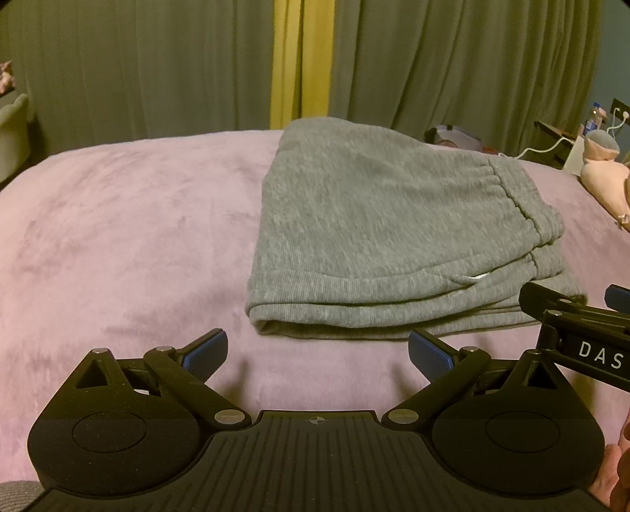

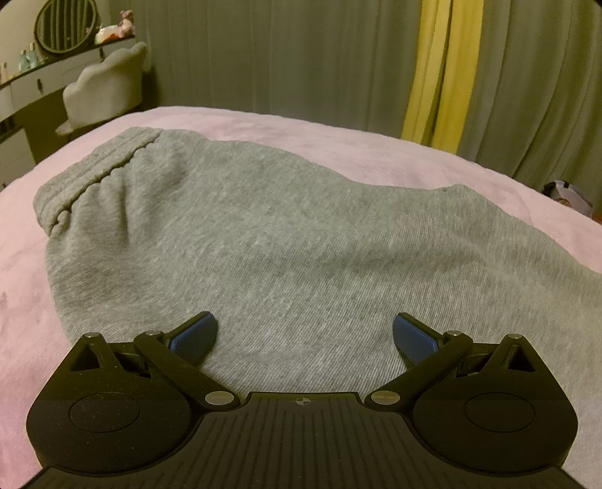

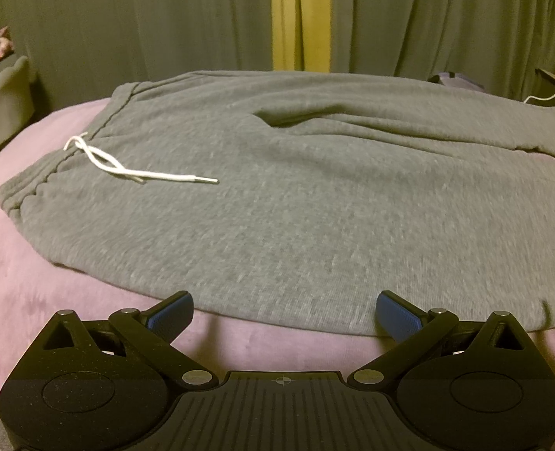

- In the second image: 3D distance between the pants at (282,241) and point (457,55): 115.4 cm.
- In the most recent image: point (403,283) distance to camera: 18.6 cm.
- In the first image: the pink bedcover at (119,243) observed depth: 30.2 cm.
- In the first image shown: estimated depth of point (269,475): 4.7 cm.
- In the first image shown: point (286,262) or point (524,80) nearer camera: Point (286,262).
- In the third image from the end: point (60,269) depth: 27.3 cm.
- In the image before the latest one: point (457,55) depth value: 74.3 cm.
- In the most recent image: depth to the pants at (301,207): 23.0 cm.
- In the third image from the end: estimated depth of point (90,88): 99.1 cm.
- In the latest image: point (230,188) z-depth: 24.2 cm.
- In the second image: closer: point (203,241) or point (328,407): Point (328,407).
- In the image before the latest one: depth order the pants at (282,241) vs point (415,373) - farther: The pants at (282,241).
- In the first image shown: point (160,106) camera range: 114.8 cm.
